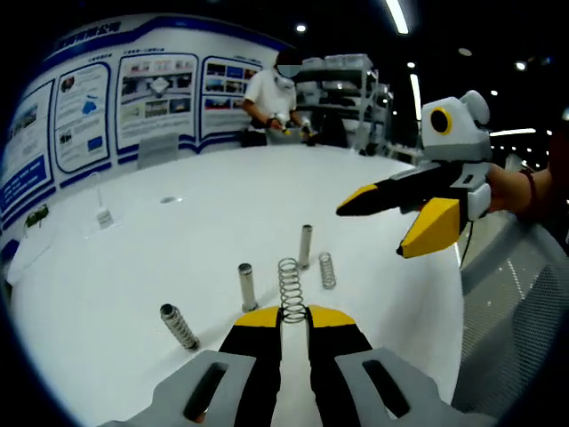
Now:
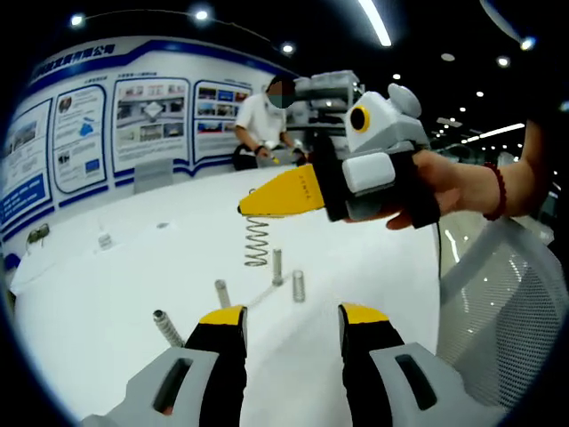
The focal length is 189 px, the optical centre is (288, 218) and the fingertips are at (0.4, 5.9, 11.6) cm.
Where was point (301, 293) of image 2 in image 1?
[330, 279]
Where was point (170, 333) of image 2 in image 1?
[181, 331]
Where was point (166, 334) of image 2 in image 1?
[177, 333]
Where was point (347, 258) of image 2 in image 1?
[373, 243]
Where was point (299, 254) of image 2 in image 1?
[325, 233]
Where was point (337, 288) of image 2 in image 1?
[366, 275]
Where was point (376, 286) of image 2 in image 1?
[405, 275]
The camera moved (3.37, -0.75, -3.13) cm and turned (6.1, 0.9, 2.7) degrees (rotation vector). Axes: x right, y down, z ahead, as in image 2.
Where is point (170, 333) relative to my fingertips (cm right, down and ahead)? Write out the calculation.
Same point in image 1: (181, 331)
Lens distortion: too large to triangulate
Depth ≈ 12.7 cm
Right of the camera ≈ -11.2 cm
Down from the camera ≈ 10.9 cm
From the fingertips = (right, down, depth) - fingertips = (-11.2, 10.9, 12.7) - (0.4, 5.9, 11.6) = (-11.6, 5.0, 1.1) cm
Would closing now pinch that exact spot? no
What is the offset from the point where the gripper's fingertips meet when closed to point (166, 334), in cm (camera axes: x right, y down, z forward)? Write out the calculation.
Same point in image 1: (177, 333)
Lens distortion: too large to triangulate
Depth ≈ 12.4 cm
Right of the camera ≈ -11.5 cm
Down from the camera ≈ 11.0 cm
From the fingertips = (right, down, depth) - fingertips = (-11.5, 11.0, 12.4) - (0.4, 5.9, 11.6) = (-11.9, 5.1, 0.8) cm
Would closing now pinch that exact spot? no
